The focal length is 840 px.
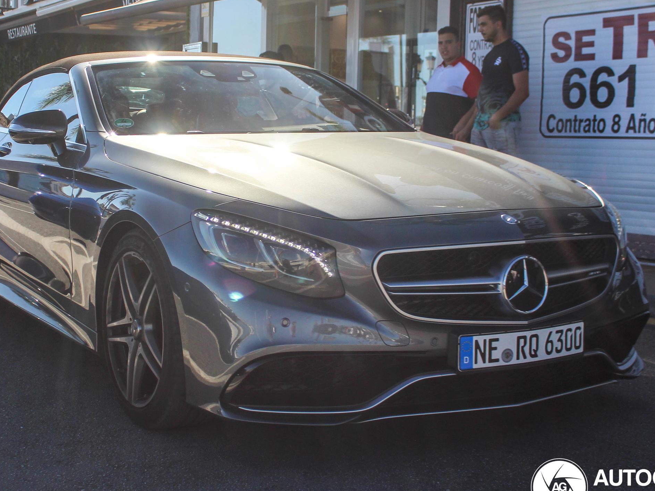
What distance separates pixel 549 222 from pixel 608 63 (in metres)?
5.54

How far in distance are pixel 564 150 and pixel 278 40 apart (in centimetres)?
644

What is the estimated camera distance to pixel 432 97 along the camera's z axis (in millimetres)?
7986

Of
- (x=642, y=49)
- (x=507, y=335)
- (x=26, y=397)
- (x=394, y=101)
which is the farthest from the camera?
(x=394, y=101)

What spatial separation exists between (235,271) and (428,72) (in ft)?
27.3

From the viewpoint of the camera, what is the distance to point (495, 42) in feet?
24.5

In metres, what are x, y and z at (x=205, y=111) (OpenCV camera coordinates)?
(-0.55, -0.60, 3.78)

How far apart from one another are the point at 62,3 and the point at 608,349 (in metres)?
15.8

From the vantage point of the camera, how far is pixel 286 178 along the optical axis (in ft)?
9.27

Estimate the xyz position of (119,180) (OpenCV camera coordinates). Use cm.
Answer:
(-78, -24, 312)

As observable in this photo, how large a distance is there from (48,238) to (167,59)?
42.2 inches

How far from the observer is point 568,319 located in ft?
9.03

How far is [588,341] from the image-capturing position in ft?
9.22

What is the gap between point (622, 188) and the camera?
25.3ft

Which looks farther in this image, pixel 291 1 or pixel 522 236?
pixel 291 1

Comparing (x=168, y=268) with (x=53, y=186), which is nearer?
(x=168, y=268)

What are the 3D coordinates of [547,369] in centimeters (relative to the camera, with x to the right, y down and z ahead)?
(70, 39, 269)

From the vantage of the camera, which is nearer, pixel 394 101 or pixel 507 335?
pixel 507 335

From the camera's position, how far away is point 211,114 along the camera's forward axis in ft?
12.4

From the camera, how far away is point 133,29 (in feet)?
60.0

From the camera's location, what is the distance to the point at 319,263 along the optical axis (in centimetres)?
250

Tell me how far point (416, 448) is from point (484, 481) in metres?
0.32

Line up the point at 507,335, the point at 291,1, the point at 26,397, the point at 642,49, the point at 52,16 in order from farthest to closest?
the point at 52,16 → the point at 291,1 → the point at 642,49 → the point at 26,397 → the point at 507,335
